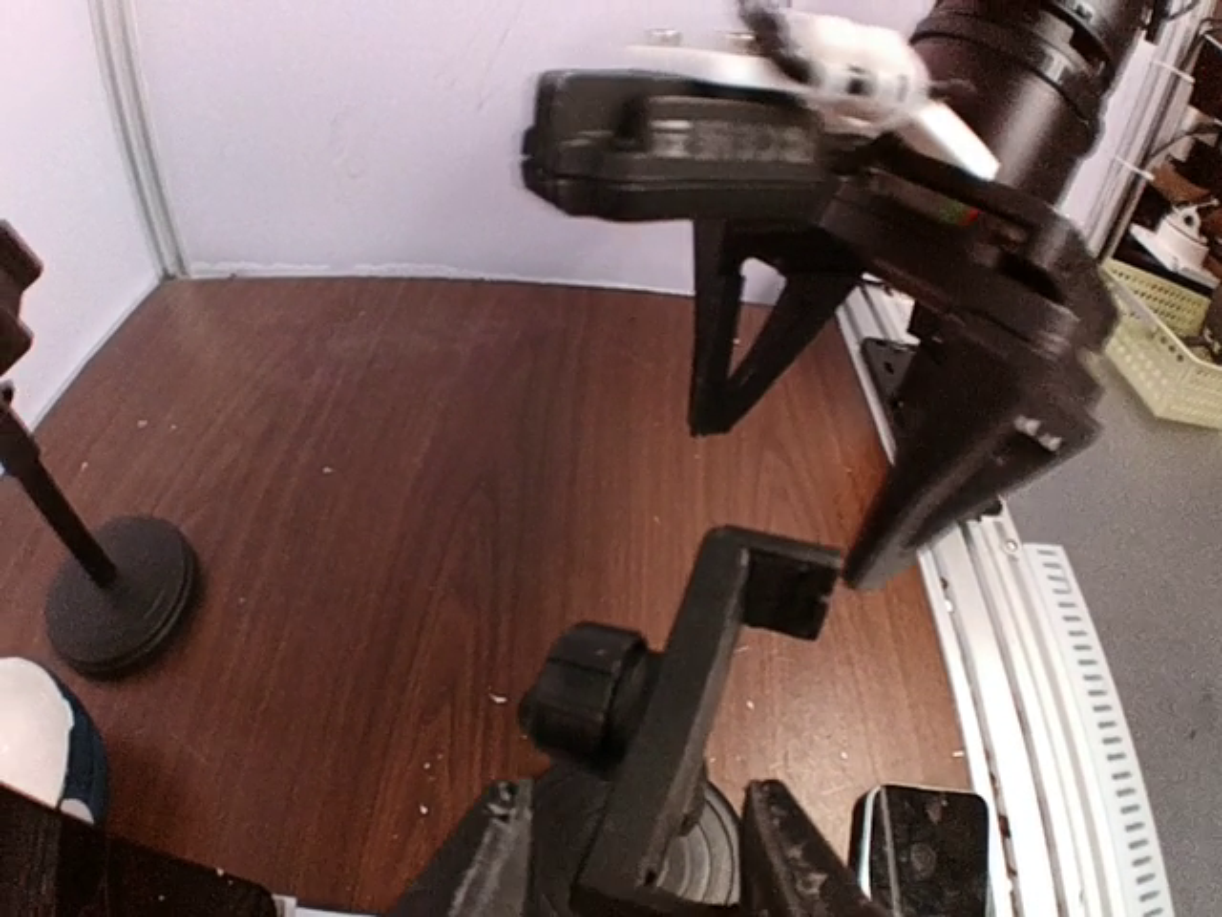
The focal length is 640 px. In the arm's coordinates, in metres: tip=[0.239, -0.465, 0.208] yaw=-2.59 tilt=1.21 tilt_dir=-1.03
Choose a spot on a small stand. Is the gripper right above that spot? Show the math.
Small stand: at (121, 597)
Where the gripper would land: (634, 811)
Offset right in the image ≈ -0.287 m
Offset up in the image ≈ 0.123 m
Image right, in the arm's axes = (cos(yaw), sin(yaw)) = (cos(-2.59), sin(-2.59)) = (-0.852, -0.524)
Image up, in the arm's axes = (-sin(yaw), cos(yaw)) = (0.524, -0.852)
Move = offset right × image right + offset up × image up = -0.287 × (-0.852, -0.524) + 0.123 × (0.524, -0.852) = (0.309, 0.046) m
New position = tip + move = (0.239, -0.465) + (0.309, 0.046) = (0.548, -0.419) m
Length of the move = √(0.309² + 0.046²) = 0.312 m
Lined up (within 0.02 m)? 0.312 ≥ 0.02, so no
